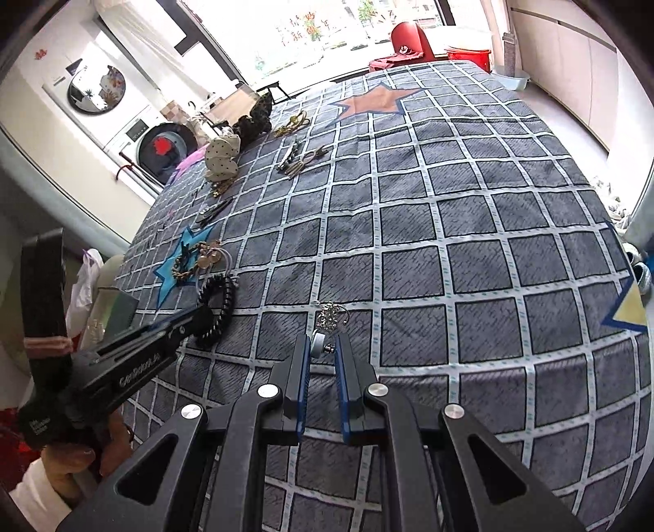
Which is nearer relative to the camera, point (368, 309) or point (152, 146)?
point (368, 309)

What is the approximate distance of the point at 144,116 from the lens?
122.4cm

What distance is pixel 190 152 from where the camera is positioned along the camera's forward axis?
158.1 cm

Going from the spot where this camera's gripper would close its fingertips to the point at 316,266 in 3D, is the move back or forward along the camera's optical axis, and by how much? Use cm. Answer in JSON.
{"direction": "forward", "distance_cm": 5.2}

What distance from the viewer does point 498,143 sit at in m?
0.160

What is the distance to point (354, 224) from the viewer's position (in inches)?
7.30

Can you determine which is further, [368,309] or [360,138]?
[360,138]

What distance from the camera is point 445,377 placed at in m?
0.110

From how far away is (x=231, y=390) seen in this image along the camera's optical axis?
16.0 cm

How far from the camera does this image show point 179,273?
0.258 meters

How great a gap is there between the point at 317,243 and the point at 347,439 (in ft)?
0.480

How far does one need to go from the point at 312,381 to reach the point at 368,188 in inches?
6.02

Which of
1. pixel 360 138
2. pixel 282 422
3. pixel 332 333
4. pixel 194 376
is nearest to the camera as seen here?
pixel 282 422

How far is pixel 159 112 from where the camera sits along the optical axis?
4.412ft

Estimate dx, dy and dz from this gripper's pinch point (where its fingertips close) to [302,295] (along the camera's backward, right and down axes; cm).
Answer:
(-4.4, -1.3, -2.6)

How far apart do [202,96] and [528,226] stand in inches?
90.06

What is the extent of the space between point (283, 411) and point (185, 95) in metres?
2.368

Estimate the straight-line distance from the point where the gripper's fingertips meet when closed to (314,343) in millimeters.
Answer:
5

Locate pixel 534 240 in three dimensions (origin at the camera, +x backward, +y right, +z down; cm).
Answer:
(-11.5, 13.6, -2.5)

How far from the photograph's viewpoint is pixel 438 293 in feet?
0.434

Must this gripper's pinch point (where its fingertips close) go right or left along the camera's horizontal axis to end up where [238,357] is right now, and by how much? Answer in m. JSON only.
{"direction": "left", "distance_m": 0.061}

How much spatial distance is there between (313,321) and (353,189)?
118mm

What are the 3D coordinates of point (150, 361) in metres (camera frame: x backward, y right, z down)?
(-0.115, -0.097, 0.047)

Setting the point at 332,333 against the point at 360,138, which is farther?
the point at 360,138

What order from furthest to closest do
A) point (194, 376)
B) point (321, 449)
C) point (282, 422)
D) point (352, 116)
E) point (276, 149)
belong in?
point (276, 149)
point (352, 116)
point (194, 376)
point (321, 449)
point (282, 422)

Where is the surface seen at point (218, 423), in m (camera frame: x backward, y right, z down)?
(-0.066, -0.033, 0.046)

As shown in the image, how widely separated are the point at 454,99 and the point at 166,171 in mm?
1886
